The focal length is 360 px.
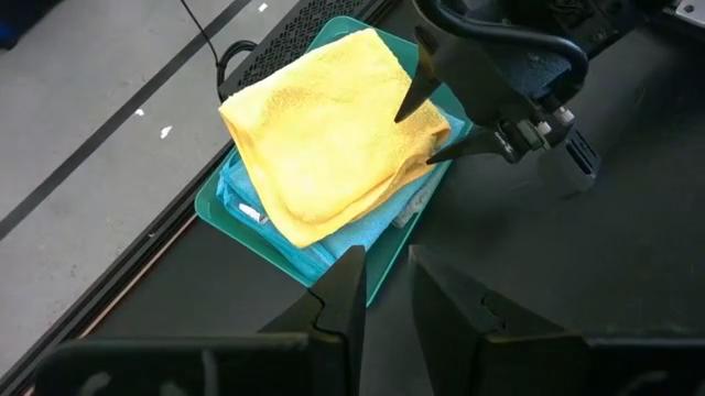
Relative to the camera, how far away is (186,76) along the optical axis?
153.6 centimetres

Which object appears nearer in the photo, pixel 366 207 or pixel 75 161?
pixel 366 207

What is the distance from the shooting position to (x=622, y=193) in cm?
35.2

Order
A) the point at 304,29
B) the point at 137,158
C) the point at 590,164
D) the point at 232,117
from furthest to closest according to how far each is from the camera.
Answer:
the point at 137,158 > the point at 304,29 > the point at 232,117 > the point at 590,164

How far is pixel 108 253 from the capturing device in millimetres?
1306

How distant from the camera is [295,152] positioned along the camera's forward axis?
317mm

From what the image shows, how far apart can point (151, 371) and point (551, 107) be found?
20.5cm

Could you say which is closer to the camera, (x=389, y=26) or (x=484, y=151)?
(x=484, y=151)

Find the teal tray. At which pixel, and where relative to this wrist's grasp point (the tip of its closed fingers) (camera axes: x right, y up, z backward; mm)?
(384, 264), offset (19, -43, -240)

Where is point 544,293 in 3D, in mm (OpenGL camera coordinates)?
(177, -86, -331)

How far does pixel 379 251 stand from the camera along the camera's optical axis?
353 millimetres

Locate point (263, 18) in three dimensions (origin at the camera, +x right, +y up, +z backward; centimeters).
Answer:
(-41.2, 82.6, -159.4)

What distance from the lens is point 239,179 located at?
32.3 cm

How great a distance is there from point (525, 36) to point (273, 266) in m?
0.301

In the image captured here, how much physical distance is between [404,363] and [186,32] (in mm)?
1792

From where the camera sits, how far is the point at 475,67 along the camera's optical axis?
17.3cm

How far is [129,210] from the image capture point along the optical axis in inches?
53.41

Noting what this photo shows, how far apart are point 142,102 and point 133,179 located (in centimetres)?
36.1
